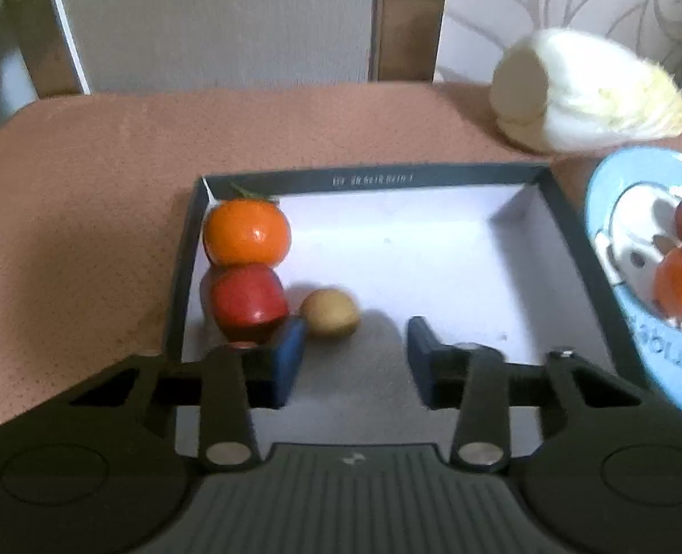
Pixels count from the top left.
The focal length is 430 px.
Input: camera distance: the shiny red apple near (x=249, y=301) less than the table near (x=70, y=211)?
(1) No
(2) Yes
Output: 2
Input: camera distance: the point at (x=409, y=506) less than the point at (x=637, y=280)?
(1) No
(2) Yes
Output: 2
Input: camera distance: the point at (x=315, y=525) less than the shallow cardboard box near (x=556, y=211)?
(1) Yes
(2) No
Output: 1
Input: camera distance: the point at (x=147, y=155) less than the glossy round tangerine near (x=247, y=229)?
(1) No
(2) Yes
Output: 1
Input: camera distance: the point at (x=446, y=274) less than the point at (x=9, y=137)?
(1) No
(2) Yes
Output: 2
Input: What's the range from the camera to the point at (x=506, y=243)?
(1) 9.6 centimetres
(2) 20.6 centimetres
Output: 2
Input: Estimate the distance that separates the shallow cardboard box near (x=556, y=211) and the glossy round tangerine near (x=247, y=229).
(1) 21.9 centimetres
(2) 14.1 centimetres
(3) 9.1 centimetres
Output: 2
